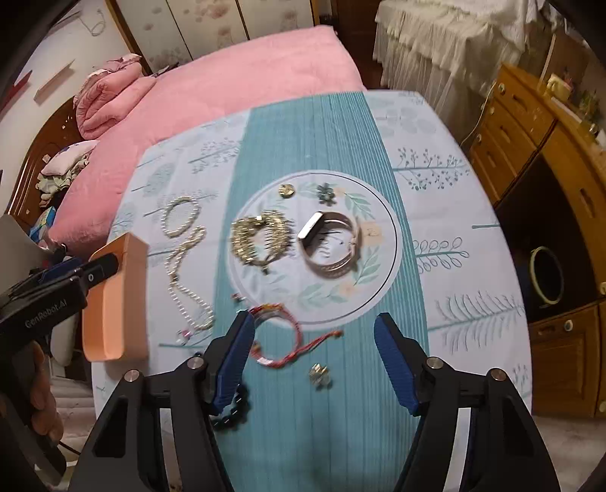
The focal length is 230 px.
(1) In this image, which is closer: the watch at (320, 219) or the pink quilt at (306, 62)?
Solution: The watch is closest.
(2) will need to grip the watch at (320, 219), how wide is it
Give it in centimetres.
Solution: About 6.6 cm.
